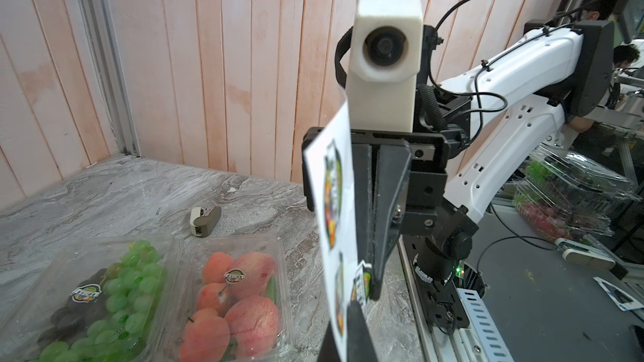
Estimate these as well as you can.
For the fingertips, which is closer: the apple box near (233, 287) or the grape box near (88, 299)?
1) the grape box 2) the apple box
2) the apple box
